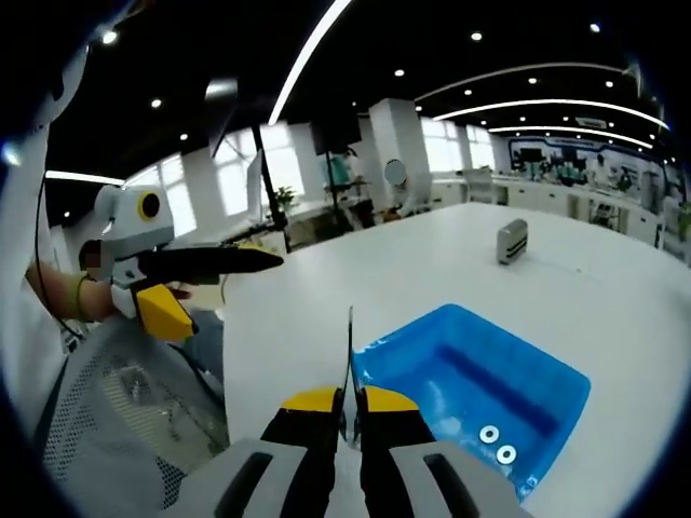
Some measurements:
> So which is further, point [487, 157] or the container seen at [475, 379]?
point [487, 157]
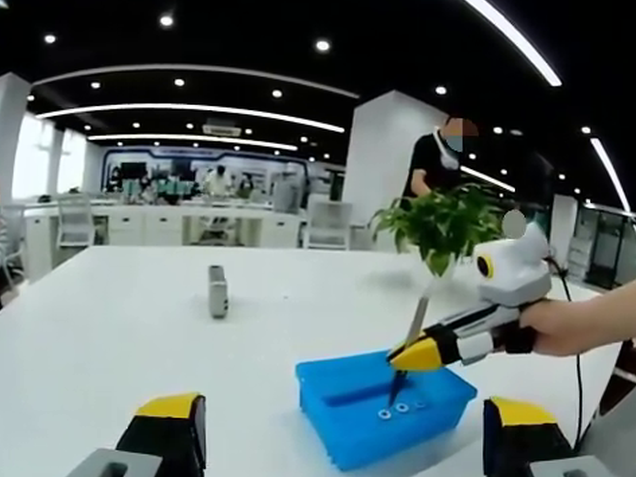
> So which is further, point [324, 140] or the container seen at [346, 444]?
point [324, 140]
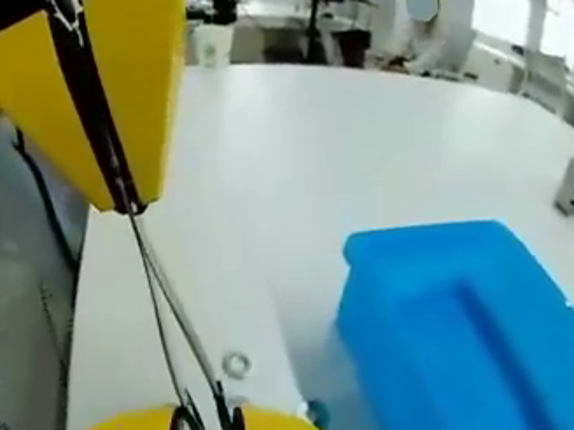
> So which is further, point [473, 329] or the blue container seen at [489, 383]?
point [473, 329]
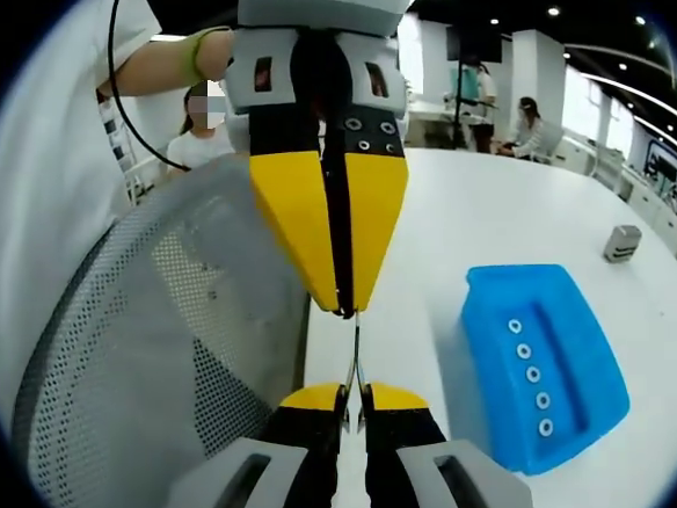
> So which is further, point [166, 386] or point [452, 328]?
point [452, 328]
